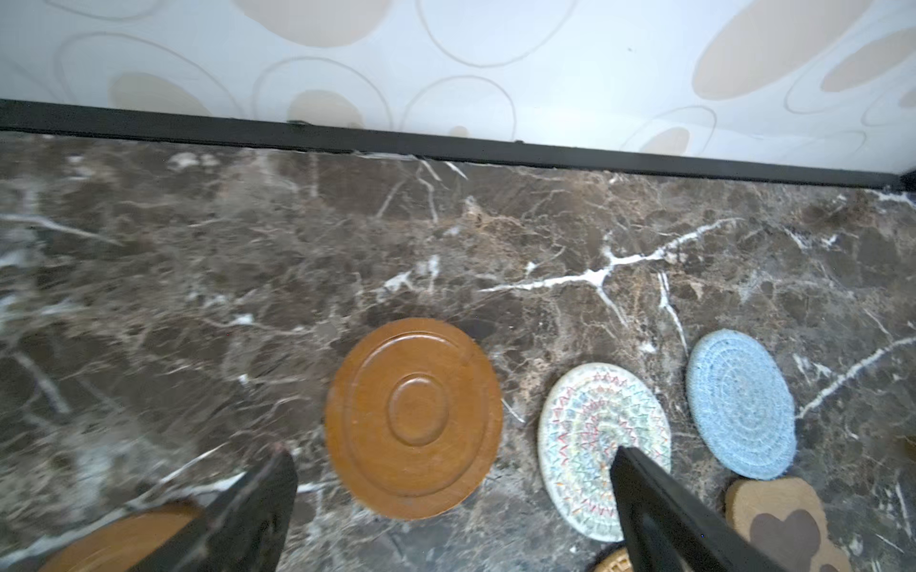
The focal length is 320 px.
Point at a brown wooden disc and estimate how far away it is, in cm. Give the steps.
Location: (415, 400)
Edge pixels: (325, 418), (501, 418)
Apparent size = 501 - 325 = 176 px
True size ≈ 10.8 cm
Depth = focal length · true size / apparent size = 320 · 10.8 / 176 = 19.6 cm
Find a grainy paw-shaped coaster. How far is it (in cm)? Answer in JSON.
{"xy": [774, 511], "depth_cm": 24.3}
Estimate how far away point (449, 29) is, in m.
0.213
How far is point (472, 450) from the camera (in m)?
0.202
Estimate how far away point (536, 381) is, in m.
0.233
